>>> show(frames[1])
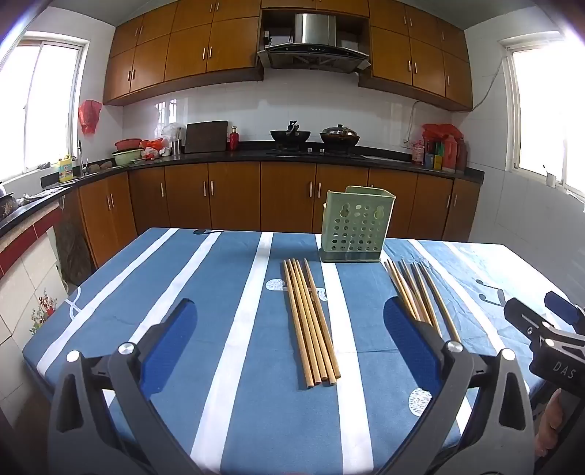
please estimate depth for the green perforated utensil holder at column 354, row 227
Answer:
roughly 0.42 m
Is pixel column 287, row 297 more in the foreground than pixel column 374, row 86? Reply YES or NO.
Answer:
YES
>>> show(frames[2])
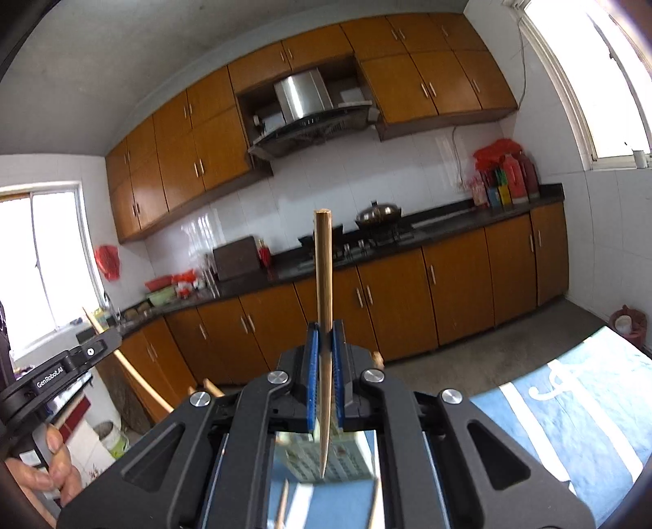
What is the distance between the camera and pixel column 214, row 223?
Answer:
roughly 2.10 m
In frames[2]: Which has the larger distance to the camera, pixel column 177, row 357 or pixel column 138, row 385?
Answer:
pixel column 177, row 357
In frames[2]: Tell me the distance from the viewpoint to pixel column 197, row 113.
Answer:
roughly 1.52 m
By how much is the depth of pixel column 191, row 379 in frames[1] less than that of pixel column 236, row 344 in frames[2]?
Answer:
1.44 m
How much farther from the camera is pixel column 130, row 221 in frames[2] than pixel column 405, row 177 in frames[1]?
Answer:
0.29 m
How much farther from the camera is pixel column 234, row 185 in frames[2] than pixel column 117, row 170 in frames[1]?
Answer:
0.47 m
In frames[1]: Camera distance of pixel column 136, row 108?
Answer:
roughly 1.74 m
